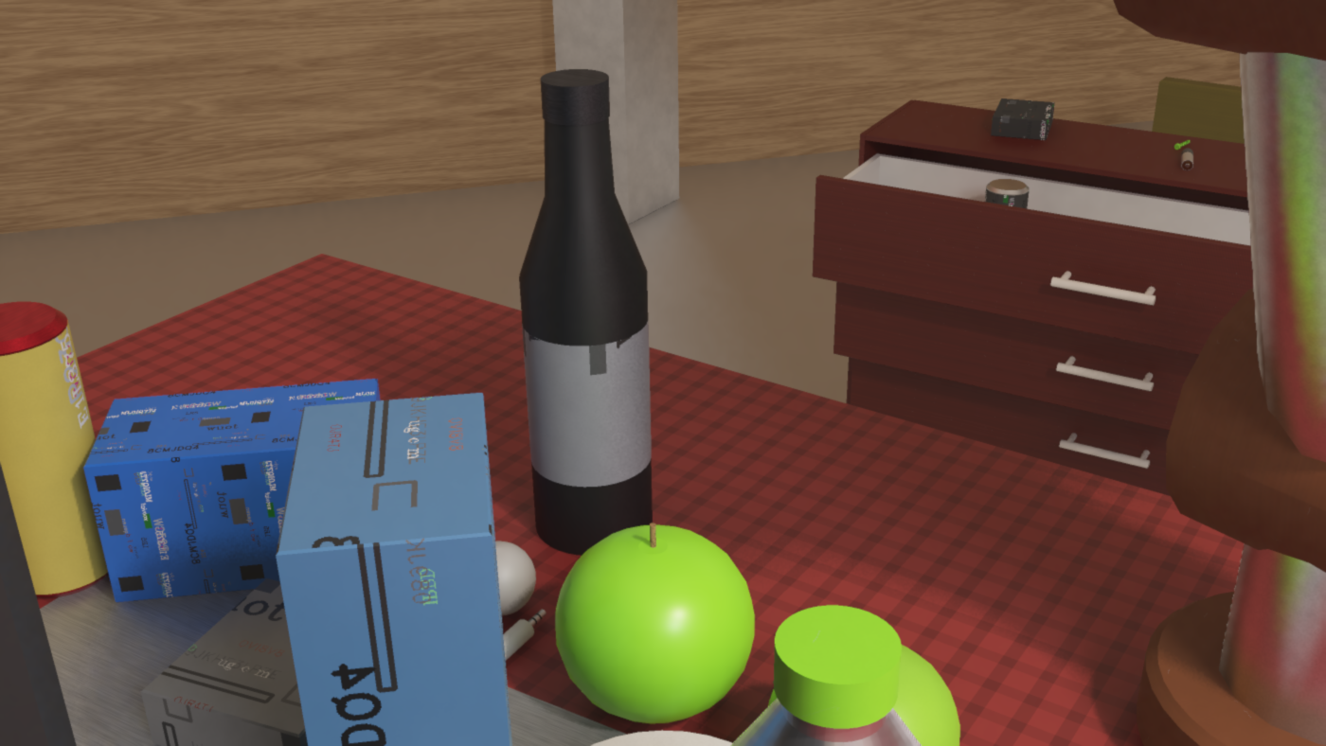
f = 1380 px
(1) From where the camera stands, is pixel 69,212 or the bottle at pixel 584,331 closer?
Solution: the bottle at pixel 584,331
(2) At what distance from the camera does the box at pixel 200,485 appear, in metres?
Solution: approximately 0.630 m
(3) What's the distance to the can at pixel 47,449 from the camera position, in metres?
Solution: approximately 0.621 m
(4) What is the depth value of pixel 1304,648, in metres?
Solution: approximately 0.495 m
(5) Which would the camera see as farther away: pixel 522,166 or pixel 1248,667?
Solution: pixel 522,166
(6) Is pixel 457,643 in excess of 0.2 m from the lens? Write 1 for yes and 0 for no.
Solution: 1
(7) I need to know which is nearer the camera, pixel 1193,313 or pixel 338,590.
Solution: pixel 338,590
